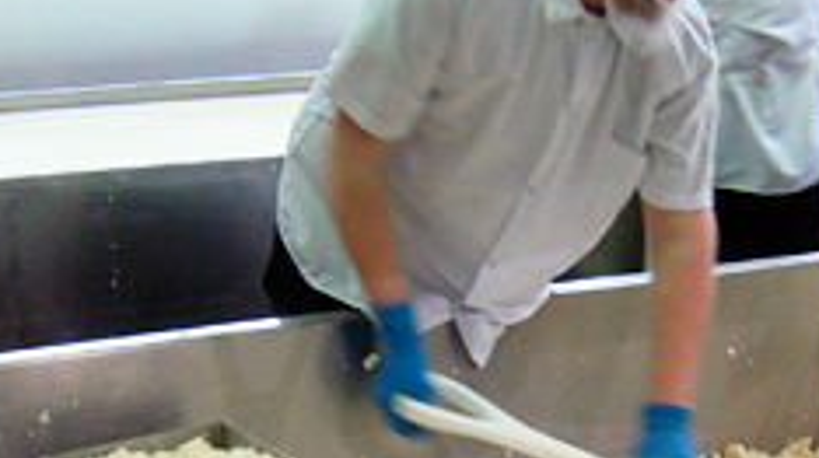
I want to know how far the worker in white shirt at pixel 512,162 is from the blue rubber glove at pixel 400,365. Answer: 0.42 m.
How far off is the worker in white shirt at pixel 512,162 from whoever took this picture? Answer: 3.79 m.
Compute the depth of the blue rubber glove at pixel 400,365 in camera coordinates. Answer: 3.58 m.
